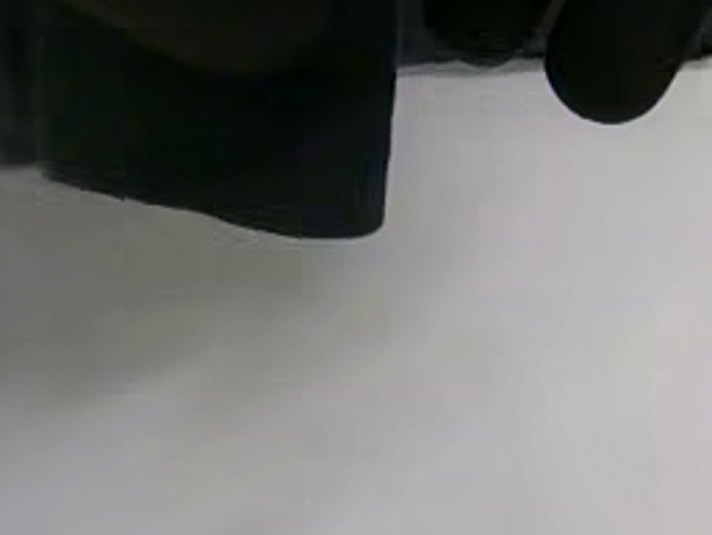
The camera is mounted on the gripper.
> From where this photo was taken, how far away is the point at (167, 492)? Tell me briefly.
It's 24.5 cm away.
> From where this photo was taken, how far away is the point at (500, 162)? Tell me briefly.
It's 31.8 cm away.
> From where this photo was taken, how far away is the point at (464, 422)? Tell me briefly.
It's 29.5 cm away.
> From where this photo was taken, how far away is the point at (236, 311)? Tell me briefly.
It's 26.1 cm away.
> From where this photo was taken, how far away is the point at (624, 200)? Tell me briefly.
It's 34.7 cm away.
